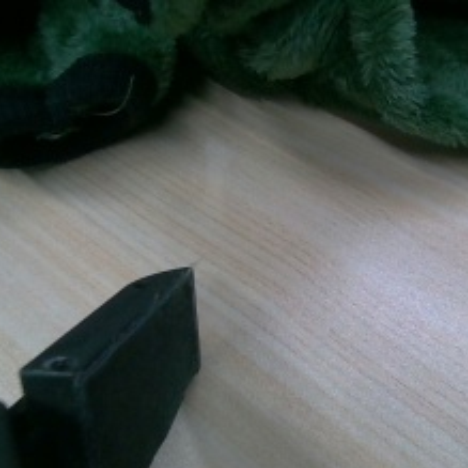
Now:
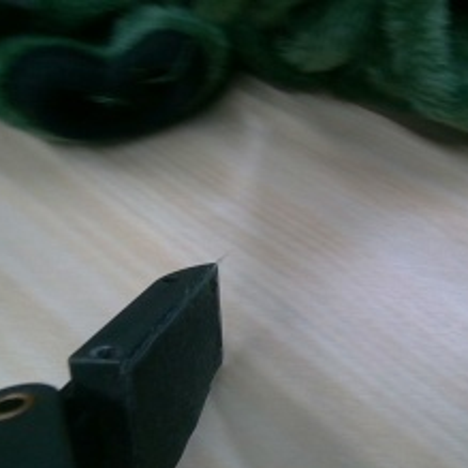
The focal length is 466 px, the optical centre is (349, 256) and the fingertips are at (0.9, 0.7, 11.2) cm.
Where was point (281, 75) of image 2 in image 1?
[244, 83]
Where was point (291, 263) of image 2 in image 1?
[254, 272]
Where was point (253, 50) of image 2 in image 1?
[215, 58]
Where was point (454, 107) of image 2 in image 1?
[424, 120]
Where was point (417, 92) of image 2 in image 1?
[387, 105]
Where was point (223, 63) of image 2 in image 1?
[174, 79]
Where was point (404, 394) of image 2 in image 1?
[375, 408]
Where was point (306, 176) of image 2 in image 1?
[271, 183]
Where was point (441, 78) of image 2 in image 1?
[409, 90]
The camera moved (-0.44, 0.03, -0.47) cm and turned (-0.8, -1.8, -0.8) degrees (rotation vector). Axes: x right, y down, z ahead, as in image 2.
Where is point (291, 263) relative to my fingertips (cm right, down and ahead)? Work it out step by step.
Same point in image 1: (254, 272)
Lens distortion: small
With the camera's turn undone = (254, 272) rotated by (0.8, 1.8, 0.8) degrees = (269, 264)
Shift in x = 269 − 291 = -22 px
Pixels from centre = 269 − 349 = -80 px
Depth = (focal length × move right − pixels from centre × move ahead) ÷ shift = (466 × (-0.44) − (-80) × (-0.47)) ÷ (-22) = (-205.04 − 37.6) ÷ (-22) = -242.64 ÷ (-22) = 11.0 cm
Right of the camera = (x − centre x) × depth ÷ focal length = (291 − 349) × 11.0 ÷ 466 = -1.4 cm
Down from the camera = (y − centre y) × depth ÷ focal length = (263 − 256) × 11.0 ÷ 466 = 0.2 cm
Offset = (right, down, depth) − fingertips = (-1.4, 0.2, 11.0) − (0.9, 0.7, 11.2) = (-2.3, -0.5, -0.2) cm
Is that point where the fingertips would close? maybe
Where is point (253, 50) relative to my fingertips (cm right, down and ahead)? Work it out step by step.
Same point in image 1: (215, 58)
Lens distortion: small
With the camera's turn undone = (215, 58) rotated by (0.8, 1.8, 0.8) degrees = (233, 50)
Shift in x = 233 − 253 = -20 px
Pixels from centre = 233 − 349 = -116 px
Depth = (focal length × move right − pixels from centre × move ahead) ÷ shift = (466 × (-0.44) − (-116) × (-0.47)) ÷ (-20) = (-205.04 − 54.52) ÷ (-20) = -259.56 ÷ (-20) = 13.0 cm
Right of the camera = (x − centre x) × depth ÷ focal length = (253 − 349) × 13.0 ÷ 466 = -2.7 cm
Down from the camera = (y − centre y) × depth ÷ focal length = (50 − 256) × 13.0 ÷ 466 = -5.7 cm
Offset = (right, down, depth) − fingertips = (-2.7, -5.7, 13.0) − (0.9, 0.7, 11.2) = (-3.6, -6.4, 1.8) cm
Is that point where the fingertips would close? no
